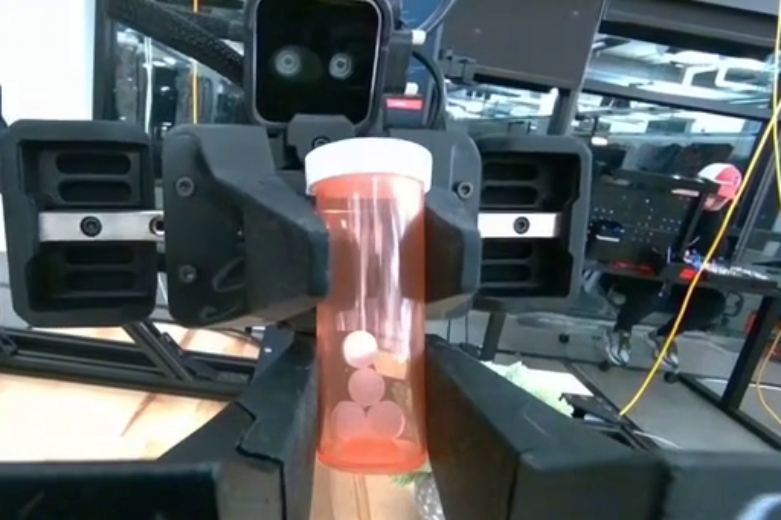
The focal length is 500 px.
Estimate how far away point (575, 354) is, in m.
3.024
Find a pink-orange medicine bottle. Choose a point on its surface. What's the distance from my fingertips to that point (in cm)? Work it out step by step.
Where the fingertips would meet: at (372, 355), depth ≈ 10.9 cm
Pink-orange medicine bottle: at (369, 173), depth ≈ 10.3 cm
Forward = object depth - fingertip depth = 10.3 - 10.9 = -0.6 cm
Right of the fingertips ≈ -0.1 cm
Down from the fingertips ≈ -3.9 cm
Total distance = √(forward² + right² + down²) = √((-0.6)² + (-0.1)² + (-3.9)²) = 3.9 cm
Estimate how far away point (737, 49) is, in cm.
327.9
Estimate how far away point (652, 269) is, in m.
2.089
